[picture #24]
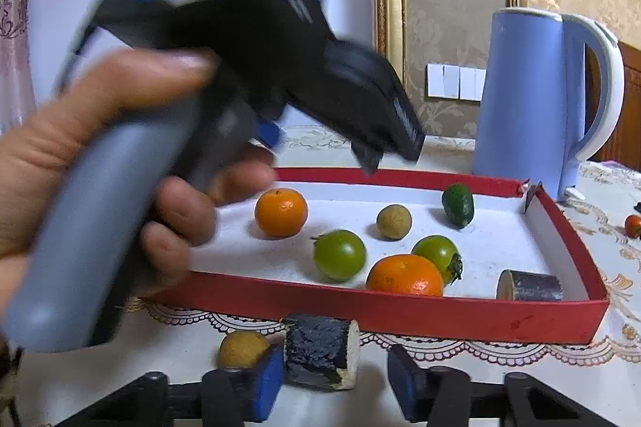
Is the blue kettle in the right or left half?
right

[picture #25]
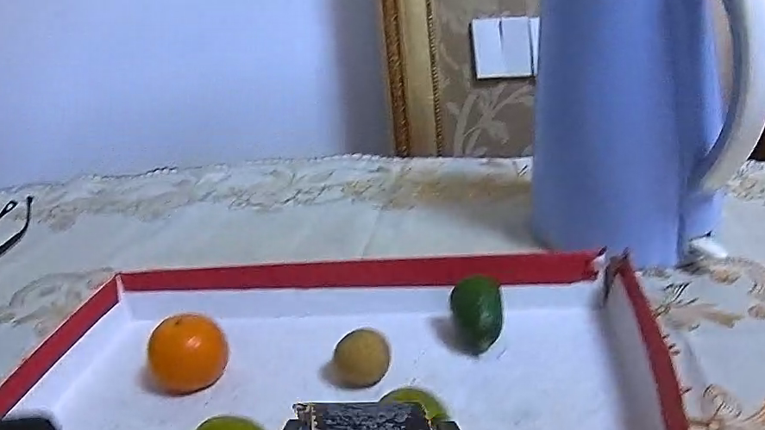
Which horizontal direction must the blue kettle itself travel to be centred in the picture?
left

